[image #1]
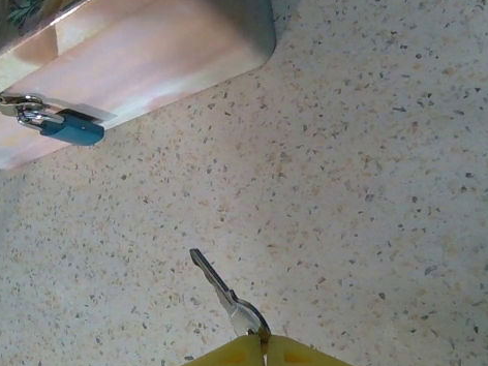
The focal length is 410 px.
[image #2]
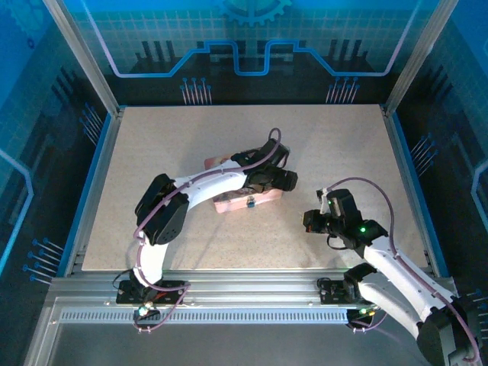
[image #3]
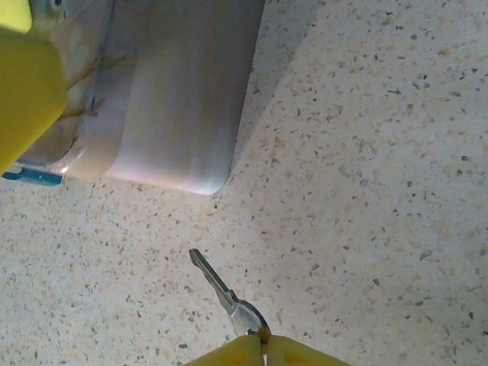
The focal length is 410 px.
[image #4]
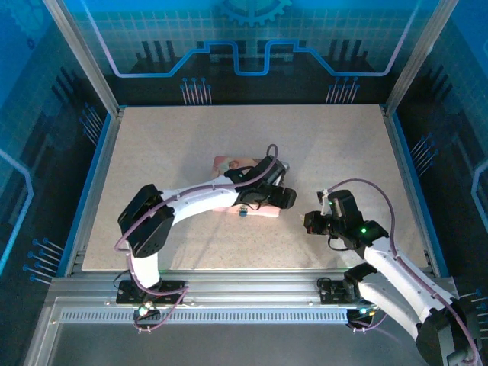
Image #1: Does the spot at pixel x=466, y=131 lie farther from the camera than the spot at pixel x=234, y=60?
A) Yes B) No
B
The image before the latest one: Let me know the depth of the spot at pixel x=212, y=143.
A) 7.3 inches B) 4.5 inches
A
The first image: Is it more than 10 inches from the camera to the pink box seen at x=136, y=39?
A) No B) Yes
A
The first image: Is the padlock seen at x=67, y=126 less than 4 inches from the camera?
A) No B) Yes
A
